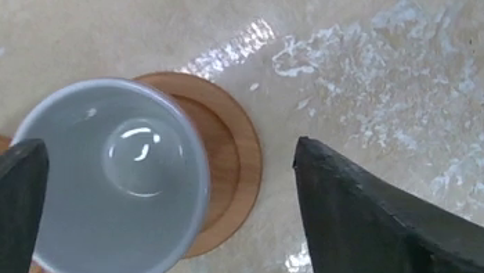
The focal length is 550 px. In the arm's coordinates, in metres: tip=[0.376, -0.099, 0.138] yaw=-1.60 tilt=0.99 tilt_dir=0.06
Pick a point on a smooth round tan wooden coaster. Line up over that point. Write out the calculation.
Smooth round tan wooden coaster: at (226, 129)
Spot straight below the gripper: (204, 147)
Gap right in the image ≈ 0.011 m
Gap up in the image ≈ 0.008 m
Image right, in the arm's axes = (cos(yaw), sin(yaw)) = (cos(-1.60), sin(-1.60)) = (-0.029, -1.000)
Image up, in the arm's axes = (-sin(yaw), cos(yaw)) = (1.000, -0.029)
Move = gap right × image right + gap up × image up = 0.011 × (-0.029, -1.000) + 0.008 × (1.000, -0.029) = (0.008, -0.011) m
Target = tip + move = (0.376, -0.099) + (0.008, -0.011) = (0.384, -0.110) m
Length of the move = √(0.008² + (-0.011)²) = 0.014 m
Lined up already (within 0.02 m)? 0.014 < 0.02, so yes
